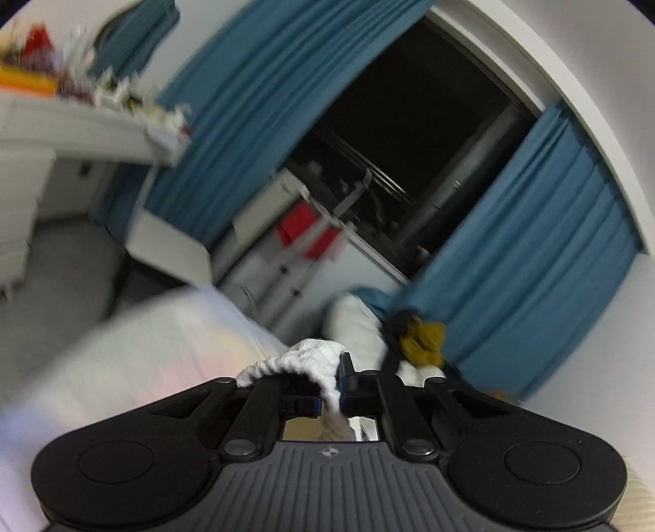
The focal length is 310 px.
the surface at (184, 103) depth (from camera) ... 1.395 metres
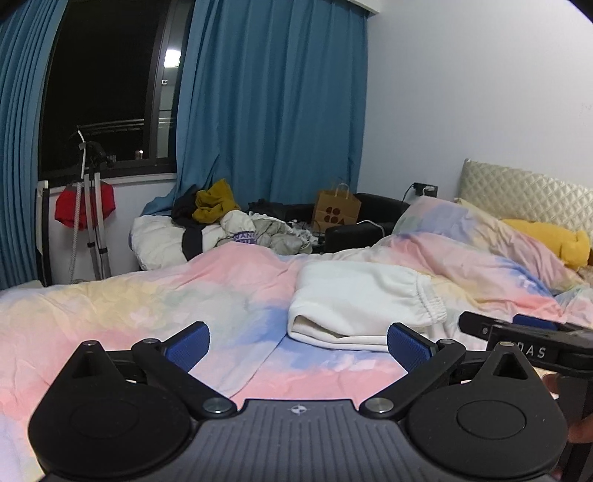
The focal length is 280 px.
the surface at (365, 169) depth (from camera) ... 2.214 metres
